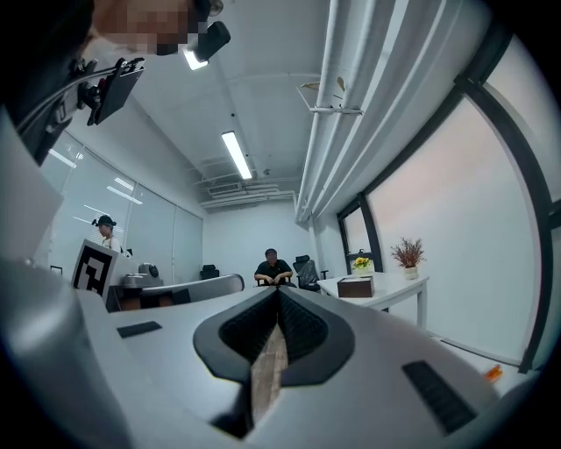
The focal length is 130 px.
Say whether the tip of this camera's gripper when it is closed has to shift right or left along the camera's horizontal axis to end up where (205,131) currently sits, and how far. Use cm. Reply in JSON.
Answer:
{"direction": "left", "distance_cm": 144.6}

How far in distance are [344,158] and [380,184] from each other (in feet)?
1.853

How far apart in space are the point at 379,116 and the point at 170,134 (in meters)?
3.376

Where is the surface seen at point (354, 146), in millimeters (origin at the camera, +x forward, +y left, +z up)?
(1167, -775, 793)

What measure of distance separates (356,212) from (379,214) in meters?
0.535

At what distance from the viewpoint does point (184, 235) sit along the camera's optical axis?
280.4 cm

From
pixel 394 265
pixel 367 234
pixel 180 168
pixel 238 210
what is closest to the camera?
pixel 394 265

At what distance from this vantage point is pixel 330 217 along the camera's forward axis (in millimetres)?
2641

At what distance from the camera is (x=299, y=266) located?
298.1 centimetres

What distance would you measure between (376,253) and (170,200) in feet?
12.718

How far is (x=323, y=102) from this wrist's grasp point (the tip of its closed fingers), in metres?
1.138

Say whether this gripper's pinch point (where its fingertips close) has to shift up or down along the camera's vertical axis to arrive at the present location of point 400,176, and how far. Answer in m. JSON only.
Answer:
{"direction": "up", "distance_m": 0.523}

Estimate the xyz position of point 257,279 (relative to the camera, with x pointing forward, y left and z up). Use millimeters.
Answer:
(2270, 410, -1016)

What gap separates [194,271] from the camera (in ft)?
9.658

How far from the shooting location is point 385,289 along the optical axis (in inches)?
24.51

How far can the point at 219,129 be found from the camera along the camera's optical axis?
2.115 metres

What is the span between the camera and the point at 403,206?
1059 millimetres

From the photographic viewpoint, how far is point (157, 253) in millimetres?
1941

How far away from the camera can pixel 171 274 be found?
2.186 metres

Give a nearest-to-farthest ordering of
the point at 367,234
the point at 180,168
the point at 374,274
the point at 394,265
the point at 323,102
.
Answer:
the point at 323,102, the point at 374,274, the point at 394,265, the point at 367,234, the point at 180,168

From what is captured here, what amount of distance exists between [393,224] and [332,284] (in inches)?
39.15

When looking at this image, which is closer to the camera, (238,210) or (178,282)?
(178,282)

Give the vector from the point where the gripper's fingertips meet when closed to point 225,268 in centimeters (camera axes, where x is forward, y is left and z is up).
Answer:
(332.8, 150.2, -122.0)

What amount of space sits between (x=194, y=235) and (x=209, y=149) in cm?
219.5

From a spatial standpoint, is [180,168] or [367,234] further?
[180,168]

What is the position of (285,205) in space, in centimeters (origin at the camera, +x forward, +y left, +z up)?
(391.5, -15.6, 51.6)
